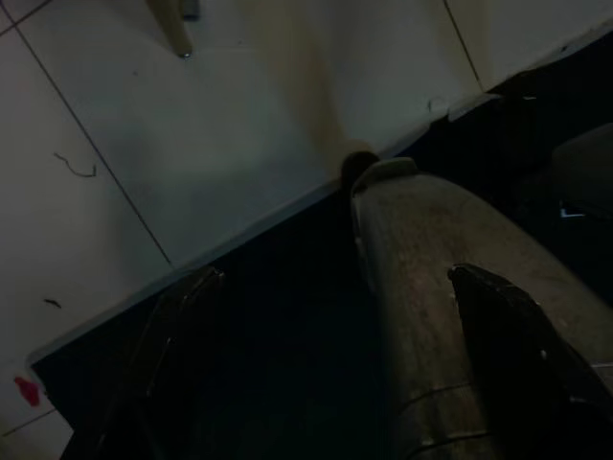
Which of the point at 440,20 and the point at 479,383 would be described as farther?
the point at 440,20

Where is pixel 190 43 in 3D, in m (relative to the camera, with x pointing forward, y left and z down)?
(0.568, 0.175, -0.271)

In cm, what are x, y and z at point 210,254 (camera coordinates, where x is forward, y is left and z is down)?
(62.5, 15.9, 4.1)

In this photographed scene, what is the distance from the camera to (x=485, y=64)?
22.69 inches

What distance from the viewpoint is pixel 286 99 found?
587mm

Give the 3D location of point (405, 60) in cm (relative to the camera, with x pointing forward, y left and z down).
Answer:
(58.1, -14.3, -25.1)

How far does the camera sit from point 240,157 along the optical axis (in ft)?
1.975

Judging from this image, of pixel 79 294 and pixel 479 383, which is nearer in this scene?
pixel 479 383

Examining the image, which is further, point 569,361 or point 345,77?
point 345,77

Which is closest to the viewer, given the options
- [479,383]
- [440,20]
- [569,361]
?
[569,361]

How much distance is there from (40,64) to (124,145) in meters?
0.166

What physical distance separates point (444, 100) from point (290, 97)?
0.761ft

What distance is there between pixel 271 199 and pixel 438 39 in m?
0.344

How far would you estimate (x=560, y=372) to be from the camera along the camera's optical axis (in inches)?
2.70

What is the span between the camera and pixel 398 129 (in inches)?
23.41

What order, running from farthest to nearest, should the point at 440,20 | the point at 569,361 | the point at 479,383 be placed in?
1. the point at 440,20
2. the point at 479,383
3. the point at 569,361

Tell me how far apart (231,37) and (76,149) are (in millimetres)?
295

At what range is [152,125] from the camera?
0.594m

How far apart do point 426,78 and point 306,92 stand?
0.181m

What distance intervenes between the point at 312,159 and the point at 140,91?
0.278 m

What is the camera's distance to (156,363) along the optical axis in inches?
2.77

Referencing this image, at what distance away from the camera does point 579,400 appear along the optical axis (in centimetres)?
6.4

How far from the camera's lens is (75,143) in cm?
60.0
